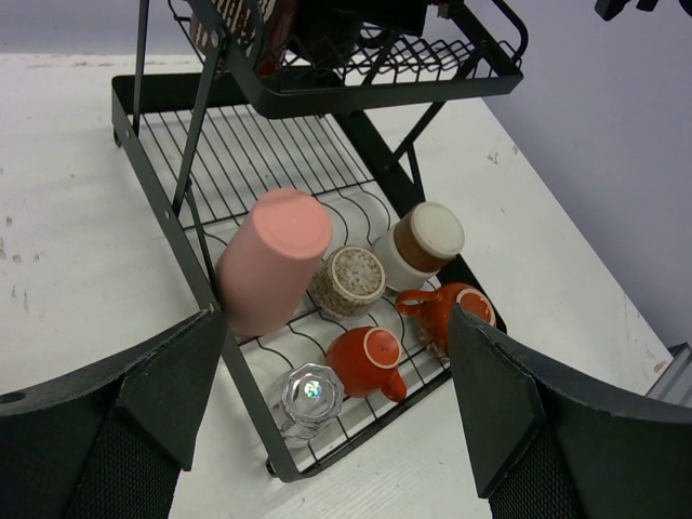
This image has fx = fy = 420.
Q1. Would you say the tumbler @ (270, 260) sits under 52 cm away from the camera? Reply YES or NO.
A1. YES

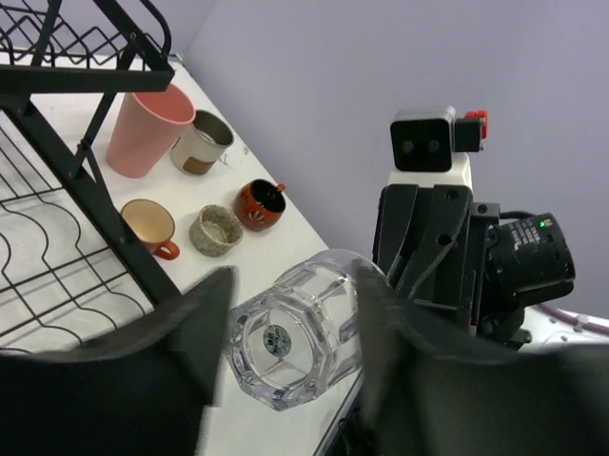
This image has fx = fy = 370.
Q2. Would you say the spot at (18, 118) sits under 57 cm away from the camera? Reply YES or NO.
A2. YES

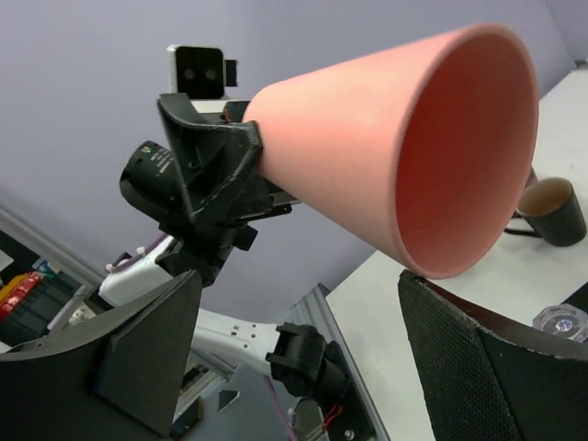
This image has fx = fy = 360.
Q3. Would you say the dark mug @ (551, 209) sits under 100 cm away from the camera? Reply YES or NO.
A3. YES

